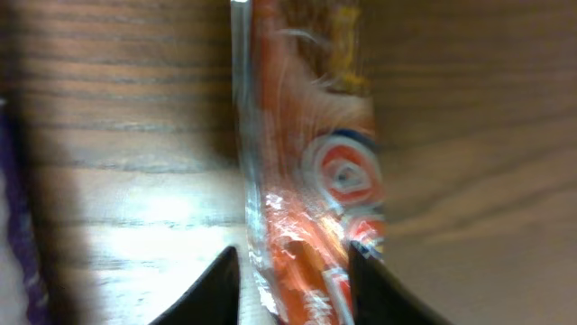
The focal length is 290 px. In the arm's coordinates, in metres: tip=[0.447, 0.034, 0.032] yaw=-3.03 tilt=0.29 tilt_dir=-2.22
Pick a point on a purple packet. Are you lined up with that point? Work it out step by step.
Purple packet: pixel (22, 290)
Going straight down, the gripper lands at: (273, 233)
Gap right in the image: about -0.090 m
Gap up in the image: about -0.012 m
Image right, in the arm's axes = (cos(yaw), sin(yaw)) = (cos(-3.03), sin(-3.03)) = (-0.994, -0.111)
Image up, in the arm's axes = (-sin(yaw), cos(yaw)) = (0.111, -0.994)
Move = gap right * image right + gap up * image up = -0.090 * (-0.994, -0.111) + (-0.012) * (0.111, -0.994) = (0.088, 0.022) m
Target = tip + move = (0.447, 0.034) + (0.088, 0.022) = (0.535, 0.056) m
Length of the move = sqrt(0.088^2 + 0.022^2) = 0.091 m
Lined up (within 0.02 m)? 0.091 >= 0.02, so no
